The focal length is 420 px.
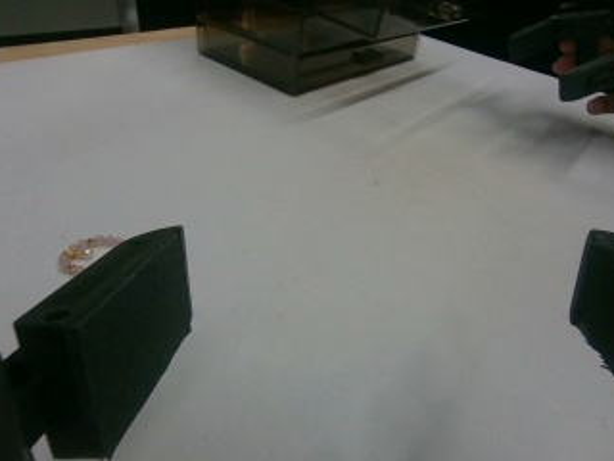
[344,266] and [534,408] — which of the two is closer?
[534,408]

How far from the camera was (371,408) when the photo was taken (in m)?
0.155

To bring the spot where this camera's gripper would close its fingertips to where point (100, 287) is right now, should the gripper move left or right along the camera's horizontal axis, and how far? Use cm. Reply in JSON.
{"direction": "left", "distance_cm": 5.2}

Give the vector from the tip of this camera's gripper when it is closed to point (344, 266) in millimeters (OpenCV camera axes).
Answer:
(1, 11, 102)

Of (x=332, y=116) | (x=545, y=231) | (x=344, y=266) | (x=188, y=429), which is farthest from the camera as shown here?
(x=332, y=116)

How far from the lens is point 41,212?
0.732ft

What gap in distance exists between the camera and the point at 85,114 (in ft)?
1.018

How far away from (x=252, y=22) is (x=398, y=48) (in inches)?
7.41

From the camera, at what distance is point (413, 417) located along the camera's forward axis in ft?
0.503

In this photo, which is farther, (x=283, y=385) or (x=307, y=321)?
(x=307, y=321)

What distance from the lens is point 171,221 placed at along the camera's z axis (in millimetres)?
228

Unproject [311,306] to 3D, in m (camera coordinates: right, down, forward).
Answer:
(0.003, 0.035, 0.191)

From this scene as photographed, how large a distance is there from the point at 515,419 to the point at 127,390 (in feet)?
0.485

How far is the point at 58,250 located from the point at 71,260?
0.43 inches

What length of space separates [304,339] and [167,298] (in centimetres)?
10.4

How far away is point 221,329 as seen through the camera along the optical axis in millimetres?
177

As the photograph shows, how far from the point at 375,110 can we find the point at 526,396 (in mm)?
279

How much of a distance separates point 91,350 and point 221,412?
0.324 ft

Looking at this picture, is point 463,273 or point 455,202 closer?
point 463,273

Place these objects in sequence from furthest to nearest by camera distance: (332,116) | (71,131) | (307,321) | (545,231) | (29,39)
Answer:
1. (29,39)
2. (332,116)
3. (71,131)
4. (545,231)
5. (307,321)

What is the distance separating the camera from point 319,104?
1.221ft

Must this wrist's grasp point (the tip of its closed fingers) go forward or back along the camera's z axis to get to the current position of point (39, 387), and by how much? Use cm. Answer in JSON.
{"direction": "back", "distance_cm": 5.0}

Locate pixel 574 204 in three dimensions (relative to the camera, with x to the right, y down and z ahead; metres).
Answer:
(0.196, -0.019, 0.288)

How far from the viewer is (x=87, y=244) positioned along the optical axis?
0.207 m

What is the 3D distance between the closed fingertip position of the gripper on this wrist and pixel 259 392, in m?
0.078

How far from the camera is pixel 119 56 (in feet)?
1.327

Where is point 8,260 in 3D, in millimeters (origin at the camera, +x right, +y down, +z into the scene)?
(-132, 13, 196)
